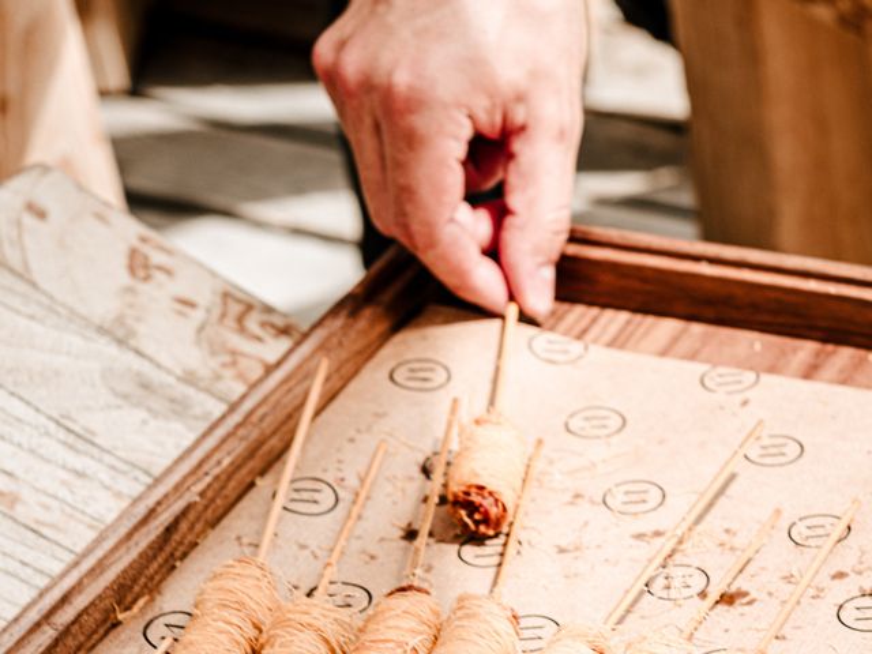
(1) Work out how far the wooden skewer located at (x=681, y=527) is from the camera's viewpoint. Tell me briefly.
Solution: In this image, the depth of the wooden skewer located at (x=681, y=527) is roughly 591 millimeters.
